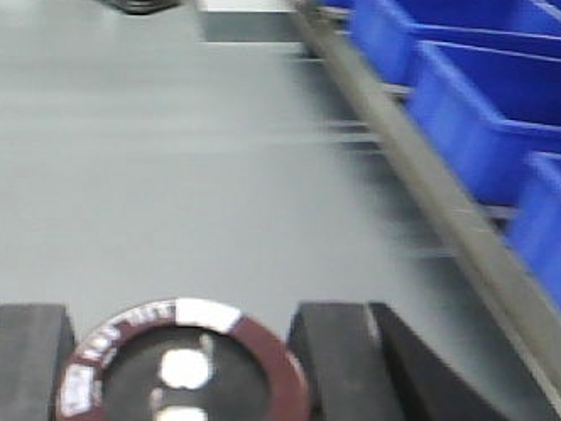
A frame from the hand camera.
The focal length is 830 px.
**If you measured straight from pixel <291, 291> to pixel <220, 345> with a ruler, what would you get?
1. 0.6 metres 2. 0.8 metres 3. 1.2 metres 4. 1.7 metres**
4.

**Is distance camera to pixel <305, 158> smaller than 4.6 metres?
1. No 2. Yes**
2.

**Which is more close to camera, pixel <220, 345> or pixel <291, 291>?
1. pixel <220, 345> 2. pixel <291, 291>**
1.

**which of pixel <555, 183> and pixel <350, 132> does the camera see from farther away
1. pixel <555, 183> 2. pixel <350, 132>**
2.

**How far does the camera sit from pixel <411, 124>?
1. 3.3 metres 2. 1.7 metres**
2.

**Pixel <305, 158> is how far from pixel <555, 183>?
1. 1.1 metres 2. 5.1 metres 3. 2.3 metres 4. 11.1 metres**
1.

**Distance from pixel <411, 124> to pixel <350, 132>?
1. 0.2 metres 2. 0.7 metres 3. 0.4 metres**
2.

